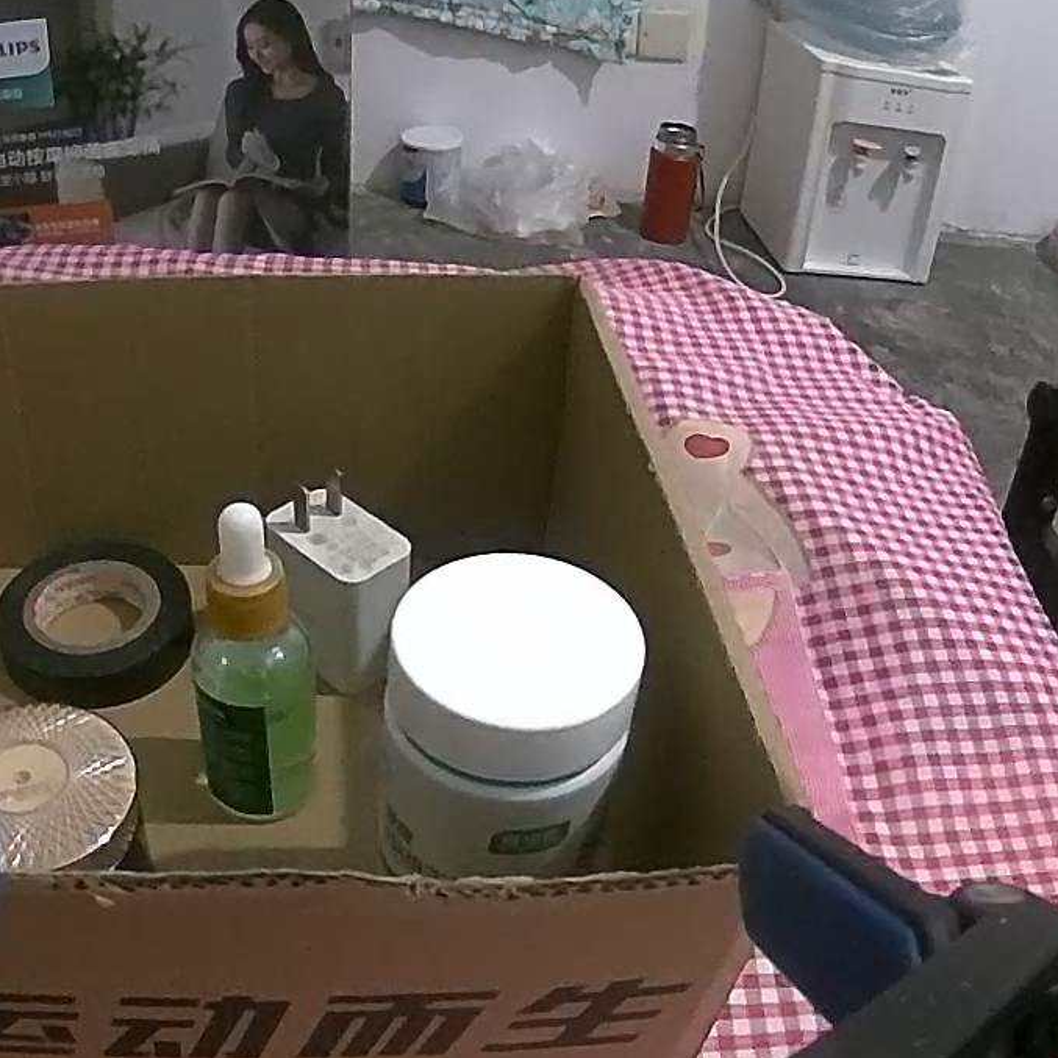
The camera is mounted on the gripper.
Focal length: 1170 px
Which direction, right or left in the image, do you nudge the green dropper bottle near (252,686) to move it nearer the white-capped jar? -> right
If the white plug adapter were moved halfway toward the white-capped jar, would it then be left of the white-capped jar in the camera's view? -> yes
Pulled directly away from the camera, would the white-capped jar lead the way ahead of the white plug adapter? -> no
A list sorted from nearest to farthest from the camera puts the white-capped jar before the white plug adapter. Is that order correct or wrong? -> correct
